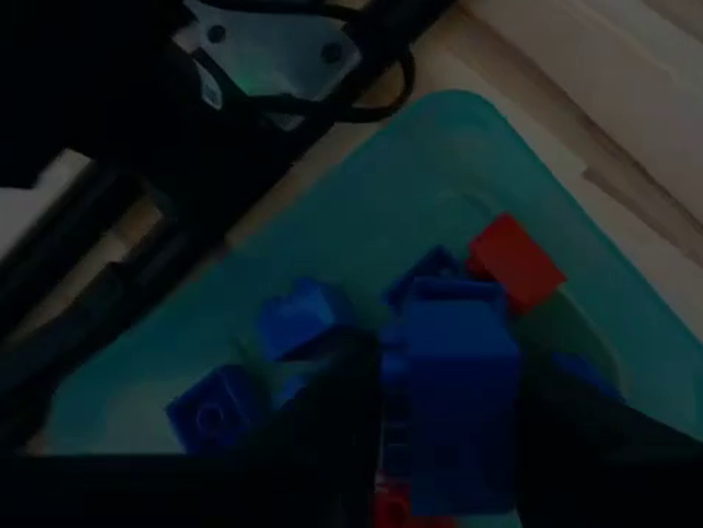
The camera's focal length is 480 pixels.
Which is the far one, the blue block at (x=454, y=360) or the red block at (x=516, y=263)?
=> red block
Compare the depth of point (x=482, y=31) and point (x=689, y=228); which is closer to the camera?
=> point (x=689, y=228)
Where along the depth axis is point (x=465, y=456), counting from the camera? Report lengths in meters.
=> 0.079
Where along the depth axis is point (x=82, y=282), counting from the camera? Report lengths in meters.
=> 0.263
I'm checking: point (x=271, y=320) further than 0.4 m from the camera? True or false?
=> false
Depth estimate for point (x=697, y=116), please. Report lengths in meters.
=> 0.180
